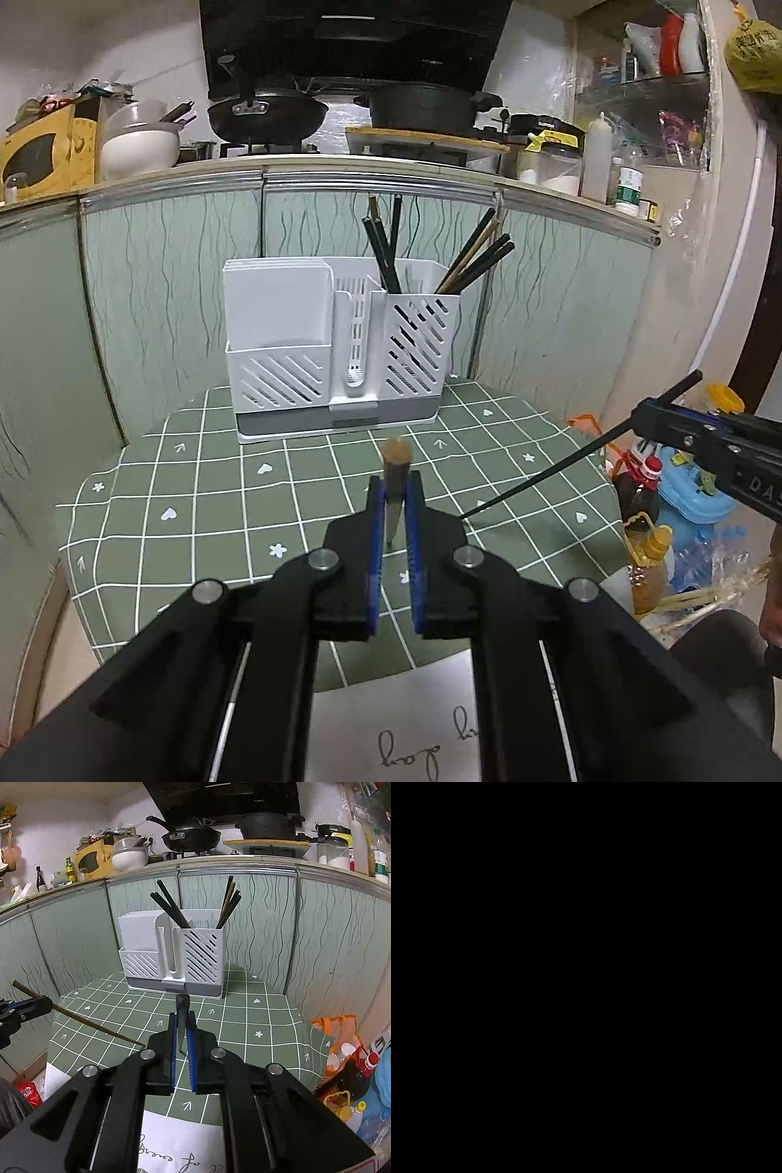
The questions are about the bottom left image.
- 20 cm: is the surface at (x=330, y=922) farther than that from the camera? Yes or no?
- yes
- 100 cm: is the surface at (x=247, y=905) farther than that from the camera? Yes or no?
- no
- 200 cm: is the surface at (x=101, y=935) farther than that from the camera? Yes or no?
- no
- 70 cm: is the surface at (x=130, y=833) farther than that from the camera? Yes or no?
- yes
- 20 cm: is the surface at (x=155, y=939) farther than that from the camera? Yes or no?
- yes
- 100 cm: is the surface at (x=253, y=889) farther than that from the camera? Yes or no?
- no
